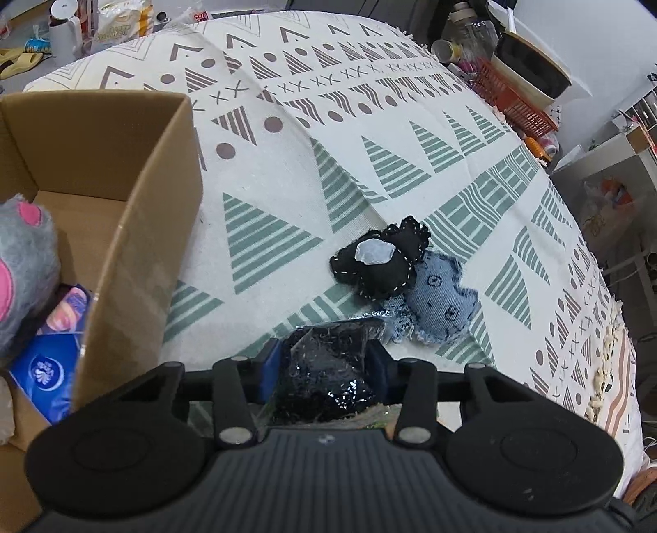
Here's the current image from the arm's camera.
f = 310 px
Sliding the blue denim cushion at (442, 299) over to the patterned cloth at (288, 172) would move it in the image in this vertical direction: up.
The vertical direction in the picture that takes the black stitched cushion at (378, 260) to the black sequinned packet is down.
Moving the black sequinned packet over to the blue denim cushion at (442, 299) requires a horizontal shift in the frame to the right.
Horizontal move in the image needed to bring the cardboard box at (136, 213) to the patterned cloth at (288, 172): right.
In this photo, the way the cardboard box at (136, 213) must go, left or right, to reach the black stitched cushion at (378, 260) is right.
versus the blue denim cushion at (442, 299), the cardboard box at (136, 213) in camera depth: closer
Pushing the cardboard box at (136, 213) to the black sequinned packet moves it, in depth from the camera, farther
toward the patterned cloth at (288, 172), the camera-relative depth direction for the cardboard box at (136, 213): farther
